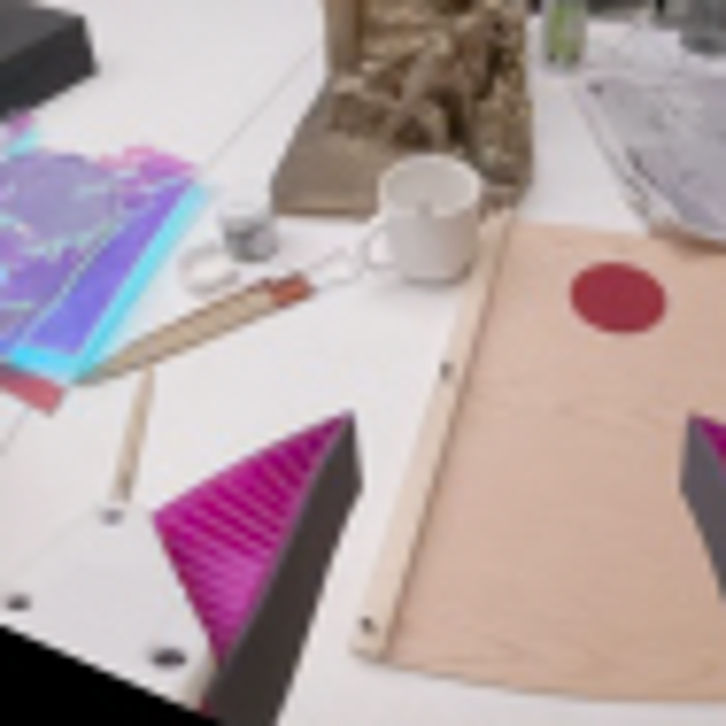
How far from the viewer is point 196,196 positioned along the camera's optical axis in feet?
2.32

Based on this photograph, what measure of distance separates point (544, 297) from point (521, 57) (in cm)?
41.1

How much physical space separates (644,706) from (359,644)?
174 mm

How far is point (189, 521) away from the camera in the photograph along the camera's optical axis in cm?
12.1

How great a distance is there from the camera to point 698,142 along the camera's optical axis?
28.32 inches

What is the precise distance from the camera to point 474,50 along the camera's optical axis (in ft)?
2.23

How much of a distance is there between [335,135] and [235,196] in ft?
0.56

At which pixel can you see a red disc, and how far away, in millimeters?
[621,297], 577 millimeters

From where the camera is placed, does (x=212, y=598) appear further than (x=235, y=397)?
No

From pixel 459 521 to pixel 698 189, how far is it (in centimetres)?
47.4

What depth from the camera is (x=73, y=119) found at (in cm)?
89.2

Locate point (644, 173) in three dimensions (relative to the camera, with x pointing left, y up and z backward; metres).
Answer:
(-0.313, 0.205, -0.684)

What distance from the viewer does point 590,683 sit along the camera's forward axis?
36.2cm

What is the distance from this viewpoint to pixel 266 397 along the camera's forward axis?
0.55 m

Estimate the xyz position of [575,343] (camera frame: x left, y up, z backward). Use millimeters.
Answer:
(-176, 13, -549)

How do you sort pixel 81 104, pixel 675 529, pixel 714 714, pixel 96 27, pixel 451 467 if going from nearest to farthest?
1. pixel 714 714
2. pixel 675 529
3. pixel 451 467
4. pixel 81 104
5. pixel 96 27

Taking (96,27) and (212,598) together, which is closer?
(212,598)

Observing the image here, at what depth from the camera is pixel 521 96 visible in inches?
29.72
